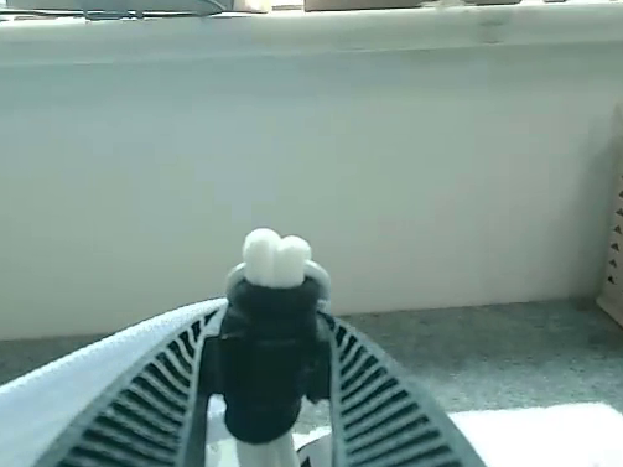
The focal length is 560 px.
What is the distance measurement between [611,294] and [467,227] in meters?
0.144

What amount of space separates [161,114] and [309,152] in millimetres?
124

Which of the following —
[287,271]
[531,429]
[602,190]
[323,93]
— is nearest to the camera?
[287,271]

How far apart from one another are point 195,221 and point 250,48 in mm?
164

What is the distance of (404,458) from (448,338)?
1.373 ft

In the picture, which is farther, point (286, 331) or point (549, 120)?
point (549, 120)

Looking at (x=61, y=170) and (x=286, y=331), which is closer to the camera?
(x=286, y=331)

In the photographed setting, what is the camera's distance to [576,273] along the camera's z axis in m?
0.538

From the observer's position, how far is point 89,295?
0.502 meters

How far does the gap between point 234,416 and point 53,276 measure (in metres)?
0.426

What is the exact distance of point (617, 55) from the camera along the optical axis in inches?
18.27

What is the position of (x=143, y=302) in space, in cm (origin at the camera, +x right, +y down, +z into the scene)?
(-15.4, 6.3, 51.0)

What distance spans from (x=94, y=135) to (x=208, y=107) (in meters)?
0.094

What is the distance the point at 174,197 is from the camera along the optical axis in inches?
18.71

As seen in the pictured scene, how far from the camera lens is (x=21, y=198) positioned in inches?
18.23

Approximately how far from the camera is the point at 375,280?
20.63 inches

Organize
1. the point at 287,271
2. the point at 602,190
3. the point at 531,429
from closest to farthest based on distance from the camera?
the point at 287,271, the point at 531,429, the point at 602,190

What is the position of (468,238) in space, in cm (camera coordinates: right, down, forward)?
(14.5, 0.4, 51.6)

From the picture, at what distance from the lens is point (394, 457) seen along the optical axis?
0.286ft

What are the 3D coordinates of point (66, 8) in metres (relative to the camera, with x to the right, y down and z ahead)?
(-0.182, -0.168, 0.409)

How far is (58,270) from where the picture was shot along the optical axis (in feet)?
1.610

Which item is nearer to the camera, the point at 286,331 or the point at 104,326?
the point at 286,331

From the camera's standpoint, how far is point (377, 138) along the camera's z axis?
0.472 metres
